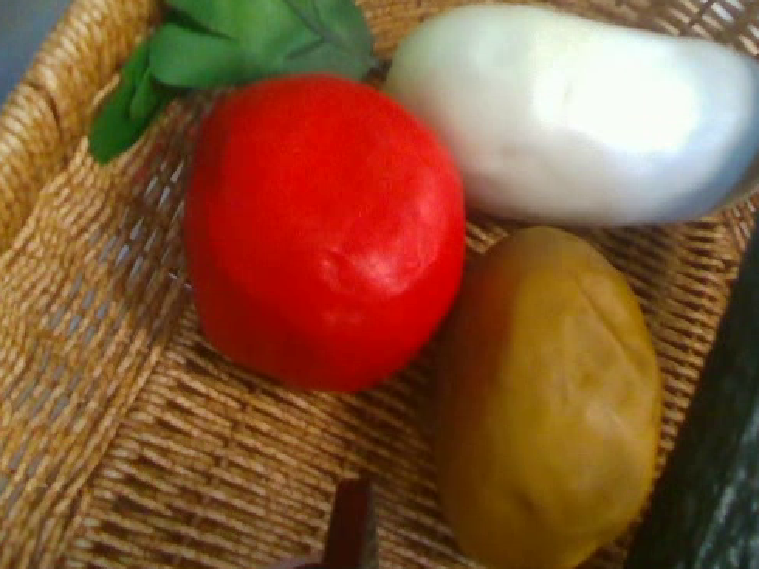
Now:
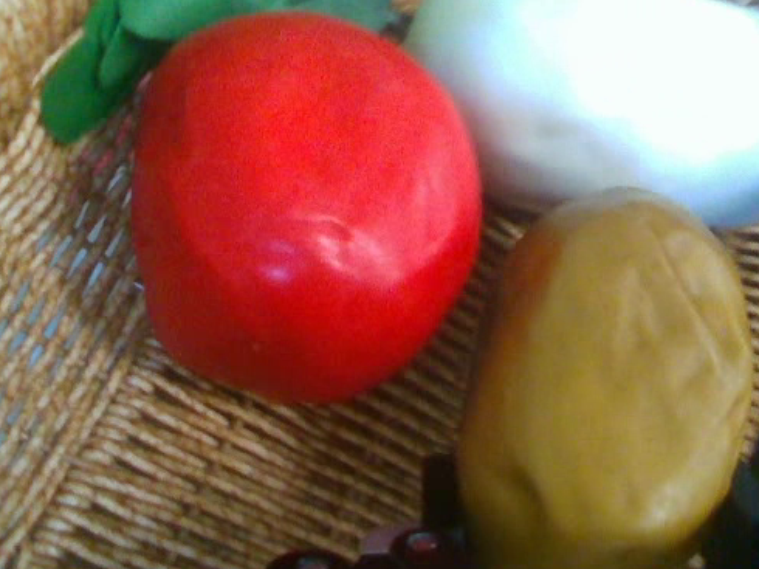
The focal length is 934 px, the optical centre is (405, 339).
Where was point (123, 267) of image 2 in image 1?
[158, 260]
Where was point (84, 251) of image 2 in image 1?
[127, 248]
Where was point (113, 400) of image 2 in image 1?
[154, 371]
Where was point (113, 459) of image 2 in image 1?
[155, 419]
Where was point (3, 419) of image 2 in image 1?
[66, 386]
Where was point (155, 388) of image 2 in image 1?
[188, 361]
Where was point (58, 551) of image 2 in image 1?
[112, 494]
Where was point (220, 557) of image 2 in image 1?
[246, 499]
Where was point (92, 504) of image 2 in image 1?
[139, 456]
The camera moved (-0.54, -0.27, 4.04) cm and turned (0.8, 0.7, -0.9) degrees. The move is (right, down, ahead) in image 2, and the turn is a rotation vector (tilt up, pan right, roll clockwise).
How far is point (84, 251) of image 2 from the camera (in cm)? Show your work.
Match in image 1: (127, 248)
Lens distortion: small
Without the rotation = (127, 248) rotated by (-0.8, -0.7, 0.9) degrees = (116, 256)
Disparity in x = 116 - 84 = 32 px
Pixels from centre = 116 - 405 = -289 px
Depth = (focal length * move right - pixels from centre * move ahead) / disparity = (934 * (-0.54) - (-289) * 4.04) / 32 = (-504.36 - (-1167.56)) / 32 = 663.2 / 32 = 20.7 cm
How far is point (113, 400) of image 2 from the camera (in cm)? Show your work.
Match in image 1: (154, 371)
Lens distortion: small
Without the rotation = (154, 371) rotated by (-0.8, -0.7, 0.9) degrees = (141, 380)
Disparity in x = 141 - 113 = 28 px
Pixels from centre = 141 - 405 = -264 px
Depth = (focal length * move right - pixels from centre * move ahead) / disparity = (934 * (-0.54) - (-264) * 4.04) / 28 = (-504.36 - (-1066.56)) / 28 = 562.2 / 28 = 20.1 cm
